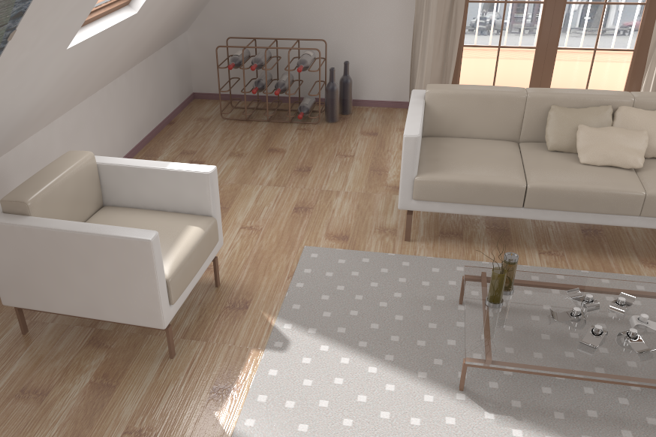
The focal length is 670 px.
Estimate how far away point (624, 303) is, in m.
2.857
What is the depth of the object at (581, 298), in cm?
291.5
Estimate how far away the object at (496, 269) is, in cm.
283.8
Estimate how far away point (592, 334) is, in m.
2.660
